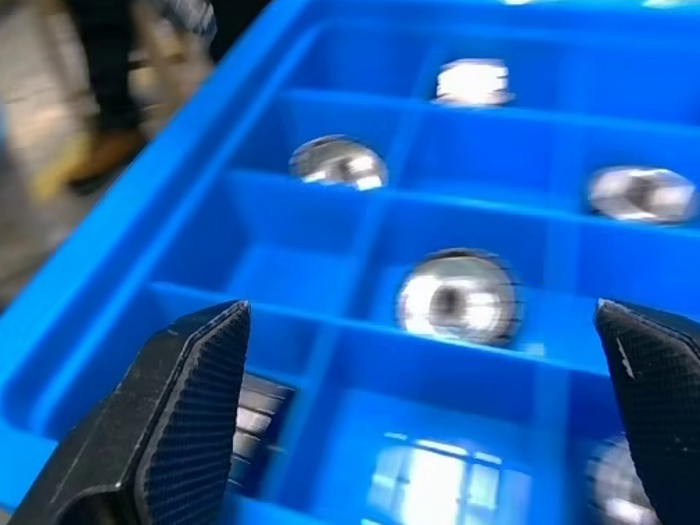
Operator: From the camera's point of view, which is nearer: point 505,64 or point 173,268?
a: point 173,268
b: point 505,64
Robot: a
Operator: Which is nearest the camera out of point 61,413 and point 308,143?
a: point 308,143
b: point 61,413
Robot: b
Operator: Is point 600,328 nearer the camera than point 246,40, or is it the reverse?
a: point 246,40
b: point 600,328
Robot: b
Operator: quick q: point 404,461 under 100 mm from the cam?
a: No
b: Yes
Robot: a
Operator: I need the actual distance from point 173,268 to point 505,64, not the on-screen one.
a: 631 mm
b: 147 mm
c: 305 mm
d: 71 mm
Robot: b
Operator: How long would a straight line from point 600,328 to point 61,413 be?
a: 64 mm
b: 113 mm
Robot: b
